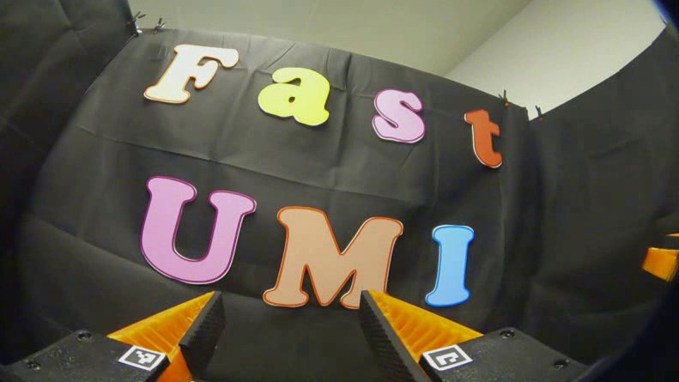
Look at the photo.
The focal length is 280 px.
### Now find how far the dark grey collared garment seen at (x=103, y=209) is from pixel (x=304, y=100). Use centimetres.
Not visible.

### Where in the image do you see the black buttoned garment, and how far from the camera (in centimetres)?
Black buttoned garment not found.

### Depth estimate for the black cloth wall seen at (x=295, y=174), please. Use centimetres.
About 65.6 cm.

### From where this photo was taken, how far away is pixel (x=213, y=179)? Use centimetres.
About 62.1 cm.

